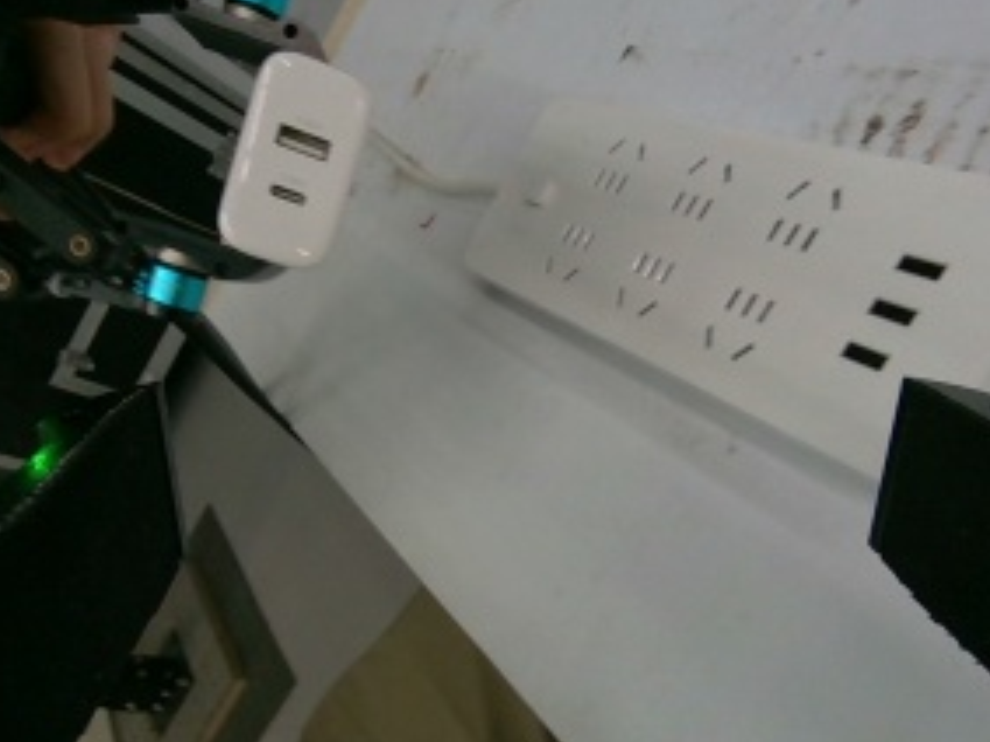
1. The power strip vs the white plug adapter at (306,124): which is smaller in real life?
The white plug adapter
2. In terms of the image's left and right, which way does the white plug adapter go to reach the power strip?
Right
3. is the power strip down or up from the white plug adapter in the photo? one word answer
Down
